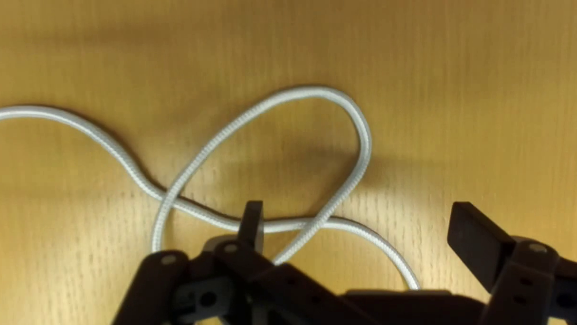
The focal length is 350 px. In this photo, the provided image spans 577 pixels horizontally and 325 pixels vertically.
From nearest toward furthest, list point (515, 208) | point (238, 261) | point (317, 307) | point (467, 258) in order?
point (317, 307)
point (238, 261)
point (467, 258)
point (515, 208)

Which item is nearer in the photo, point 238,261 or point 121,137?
point 238,261

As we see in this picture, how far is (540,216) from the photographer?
0.22 meters

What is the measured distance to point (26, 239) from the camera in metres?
0.20

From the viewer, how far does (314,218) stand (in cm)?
21.1

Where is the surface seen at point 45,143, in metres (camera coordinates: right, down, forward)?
(-0.137, -0.011, 0.198)

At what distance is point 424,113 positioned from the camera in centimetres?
20.8

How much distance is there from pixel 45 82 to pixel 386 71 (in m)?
0.19

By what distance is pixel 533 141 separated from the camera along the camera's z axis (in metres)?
0.21

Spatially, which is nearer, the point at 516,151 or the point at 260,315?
the point at 260,315

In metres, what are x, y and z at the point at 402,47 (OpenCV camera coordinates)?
(0.066, -0.067, 0.202)

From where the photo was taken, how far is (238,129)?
20.3 cm

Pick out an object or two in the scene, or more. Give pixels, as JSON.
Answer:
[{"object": "rope", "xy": [300, 92]}]

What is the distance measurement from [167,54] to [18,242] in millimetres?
140

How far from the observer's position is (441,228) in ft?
0.72

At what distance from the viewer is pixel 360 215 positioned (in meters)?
0.21

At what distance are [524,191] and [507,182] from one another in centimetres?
1.3

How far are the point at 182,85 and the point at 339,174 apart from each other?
105mm
